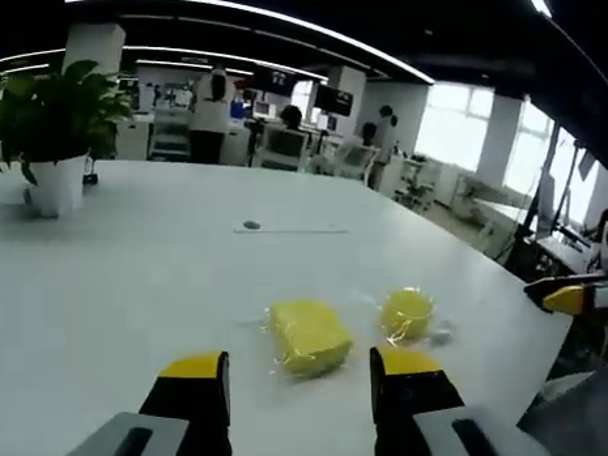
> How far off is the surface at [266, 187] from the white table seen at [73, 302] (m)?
0.729
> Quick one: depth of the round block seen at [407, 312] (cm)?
36.1
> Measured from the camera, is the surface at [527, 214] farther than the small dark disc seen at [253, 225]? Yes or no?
yes
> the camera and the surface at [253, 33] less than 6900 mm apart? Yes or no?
yes
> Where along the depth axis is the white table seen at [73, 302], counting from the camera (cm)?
26.3
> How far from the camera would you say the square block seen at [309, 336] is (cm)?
28.7
